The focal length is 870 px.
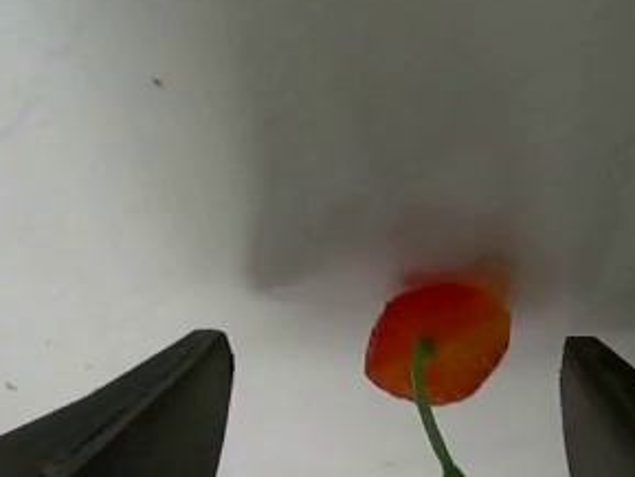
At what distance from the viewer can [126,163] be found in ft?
0.450

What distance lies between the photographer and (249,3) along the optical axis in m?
0.103

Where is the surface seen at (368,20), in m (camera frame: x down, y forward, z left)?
(-0.025, 0.101, -0.006)

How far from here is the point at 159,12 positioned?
0.107 meters

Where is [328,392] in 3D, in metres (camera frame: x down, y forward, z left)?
(0.036, 0.200, -0.003)

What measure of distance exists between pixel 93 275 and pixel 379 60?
9.0cm

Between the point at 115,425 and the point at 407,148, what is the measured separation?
52 millimetres

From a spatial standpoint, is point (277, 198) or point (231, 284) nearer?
point (277, 198)

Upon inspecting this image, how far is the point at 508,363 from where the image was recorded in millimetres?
168

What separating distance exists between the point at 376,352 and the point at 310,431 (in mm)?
87

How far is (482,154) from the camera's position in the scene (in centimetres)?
11.6

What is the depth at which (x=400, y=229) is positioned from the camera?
13.6 centimetres

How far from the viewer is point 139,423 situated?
0.108 meters

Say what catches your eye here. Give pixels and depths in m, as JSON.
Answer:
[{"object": "single cherry", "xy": [440, 339], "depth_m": 0.138}]

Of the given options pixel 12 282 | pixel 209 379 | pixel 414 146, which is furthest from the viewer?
pixel 12 282

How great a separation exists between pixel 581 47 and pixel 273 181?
53 millimetres

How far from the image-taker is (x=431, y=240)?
13.6 centimetres

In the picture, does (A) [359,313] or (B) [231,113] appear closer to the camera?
(B) [231,113]
